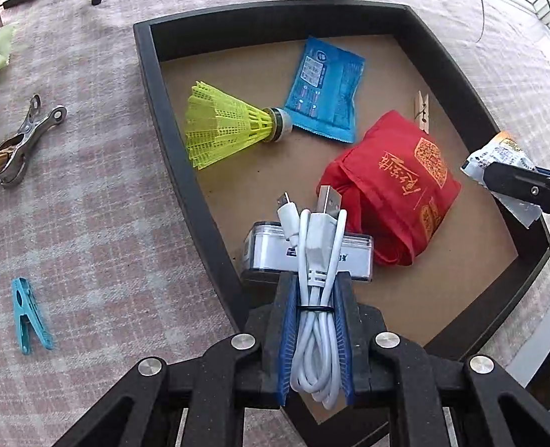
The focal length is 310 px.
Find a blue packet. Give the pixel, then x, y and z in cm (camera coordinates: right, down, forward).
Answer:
(326,86), at (4.3, -12.0, 24.9)

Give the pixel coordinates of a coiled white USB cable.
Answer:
[315, 261]

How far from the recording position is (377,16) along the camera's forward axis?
0.27m

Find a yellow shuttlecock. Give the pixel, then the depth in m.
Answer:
[226, 126], 0.185 m

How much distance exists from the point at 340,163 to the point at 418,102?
0.16 meters

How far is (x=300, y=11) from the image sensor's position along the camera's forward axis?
0.762 feet

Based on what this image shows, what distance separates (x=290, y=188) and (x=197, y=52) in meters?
0.14

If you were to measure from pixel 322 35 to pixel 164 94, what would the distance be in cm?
19.2

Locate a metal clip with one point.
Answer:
[25, 146]

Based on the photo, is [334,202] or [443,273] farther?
[443,273]

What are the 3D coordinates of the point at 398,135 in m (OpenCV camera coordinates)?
(0.092, -0.066, 0.211)

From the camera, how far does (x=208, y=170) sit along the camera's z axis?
20.9cm

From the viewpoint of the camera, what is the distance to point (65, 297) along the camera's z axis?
166 millimetres

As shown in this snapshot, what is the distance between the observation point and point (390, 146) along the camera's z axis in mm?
202

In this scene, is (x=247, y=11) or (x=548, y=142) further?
(x=548, y=142)

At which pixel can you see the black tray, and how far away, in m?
[181,172], 0.160 m

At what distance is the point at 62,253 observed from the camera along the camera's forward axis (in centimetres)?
17.2

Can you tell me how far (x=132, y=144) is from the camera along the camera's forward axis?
7.95 inches

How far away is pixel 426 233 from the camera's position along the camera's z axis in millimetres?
208

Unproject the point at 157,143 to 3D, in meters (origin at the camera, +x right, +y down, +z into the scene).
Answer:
(-0.087, -0.056, 0.208)

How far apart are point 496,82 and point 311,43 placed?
335 millimetres

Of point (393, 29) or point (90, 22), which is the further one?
point (393, 29)

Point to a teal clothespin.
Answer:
(28, 314)
